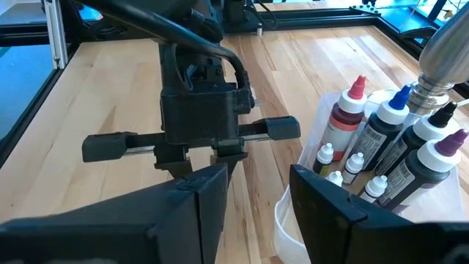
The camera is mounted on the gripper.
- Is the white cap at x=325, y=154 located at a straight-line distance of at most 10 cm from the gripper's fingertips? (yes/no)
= No
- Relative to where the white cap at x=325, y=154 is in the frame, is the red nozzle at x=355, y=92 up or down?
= up
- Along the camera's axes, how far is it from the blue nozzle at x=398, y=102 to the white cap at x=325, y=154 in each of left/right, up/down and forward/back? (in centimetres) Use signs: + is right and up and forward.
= (-6.0, -5.5, +3.9)
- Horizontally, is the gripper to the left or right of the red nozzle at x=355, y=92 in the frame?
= left
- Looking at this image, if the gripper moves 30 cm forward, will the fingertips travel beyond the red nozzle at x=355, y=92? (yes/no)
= Yes
